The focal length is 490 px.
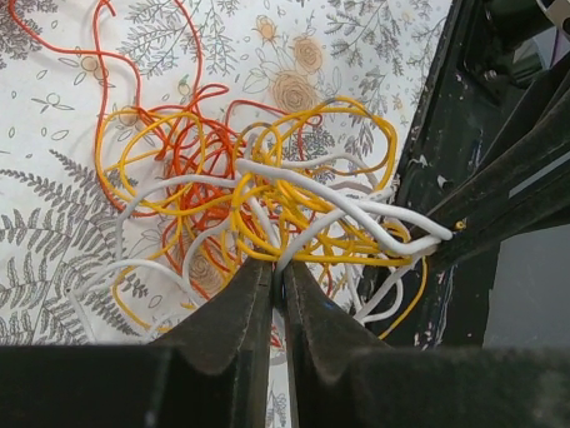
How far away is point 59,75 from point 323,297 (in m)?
0.236

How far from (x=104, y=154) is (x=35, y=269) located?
7.3 centimetres

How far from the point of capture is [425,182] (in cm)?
43.2

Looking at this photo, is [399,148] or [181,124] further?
[399,148]

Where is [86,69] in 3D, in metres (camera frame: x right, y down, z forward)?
(-0.115, -0.084, 0.282)

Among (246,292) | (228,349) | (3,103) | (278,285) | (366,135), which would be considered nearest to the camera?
(228,349)

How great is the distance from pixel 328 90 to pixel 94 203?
20.2 cm

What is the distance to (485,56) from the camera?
1.687 feet

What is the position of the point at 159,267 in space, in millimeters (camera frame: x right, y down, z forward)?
(-71, 30, 279)

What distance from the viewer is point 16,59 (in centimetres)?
26.1

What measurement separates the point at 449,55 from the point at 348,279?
0.905 ft

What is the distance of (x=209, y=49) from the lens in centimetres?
33.1

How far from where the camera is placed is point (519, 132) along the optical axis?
0.153m

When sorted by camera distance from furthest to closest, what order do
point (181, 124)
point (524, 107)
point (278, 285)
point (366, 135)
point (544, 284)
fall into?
point (544, 284) → point (366, 135) → point (181, 124) → point (524, 107) → point (278, 285)

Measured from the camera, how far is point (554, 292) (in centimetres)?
50.5

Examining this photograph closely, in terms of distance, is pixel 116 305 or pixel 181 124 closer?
pixel 116 305

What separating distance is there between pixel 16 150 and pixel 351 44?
0.274 metres

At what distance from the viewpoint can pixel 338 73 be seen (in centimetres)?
39.4

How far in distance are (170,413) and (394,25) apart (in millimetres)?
461

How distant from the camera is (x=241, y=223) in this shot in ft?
0.496

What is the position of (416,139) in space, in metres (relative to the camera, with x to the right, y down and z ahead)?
(0.118, -0.067, 0.438)

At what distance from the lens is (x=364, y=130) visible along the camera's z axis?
397mm

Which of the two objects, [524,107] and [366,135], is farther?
[366,135]
